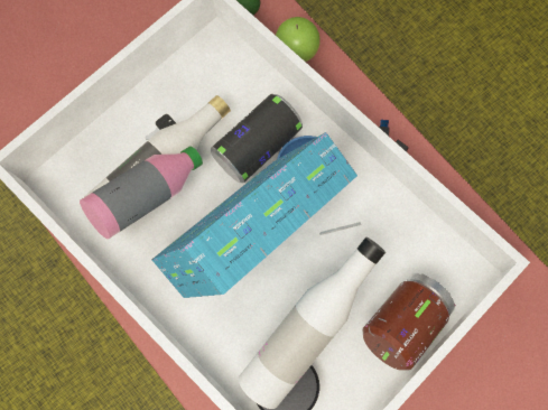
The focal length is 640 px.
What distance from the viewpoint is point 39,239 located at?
5.609 feet

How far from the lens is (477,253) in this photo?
0.873 m

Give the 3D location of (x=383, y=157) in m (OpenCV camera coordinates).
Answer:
(0.154, -0.067, 0.892)

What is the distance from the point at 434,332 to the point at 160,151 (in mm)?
432

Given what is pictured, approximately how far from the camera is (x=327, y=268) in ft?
2.893

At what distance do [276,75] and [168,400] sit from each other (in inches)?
36.60

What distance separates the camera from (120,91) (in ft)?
3.168

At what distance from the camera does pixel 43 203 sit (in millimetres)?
924

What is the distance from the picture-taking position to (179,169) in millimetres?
844

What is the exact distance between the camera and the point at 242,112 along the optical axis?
3.148 ft

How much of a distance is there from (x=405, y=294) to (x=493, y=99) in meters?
1.132

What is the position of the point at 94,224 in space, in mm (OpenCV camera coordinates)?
(-223, 25, 828)

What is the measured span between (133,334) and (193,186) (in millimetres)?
220

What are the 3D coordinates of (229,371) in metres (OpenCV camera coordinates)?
(-0.059, 0.221, 0.850)

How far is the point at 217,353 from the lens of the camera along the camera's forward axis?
85.8 centimetres

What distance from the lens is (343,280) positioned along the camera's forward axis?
0.733 meters
